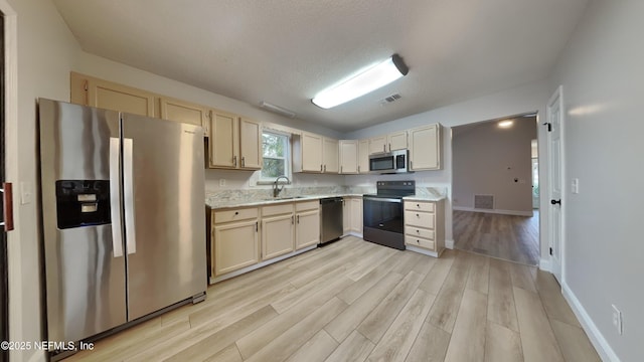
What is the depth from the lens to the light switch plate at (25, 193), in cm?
115.2
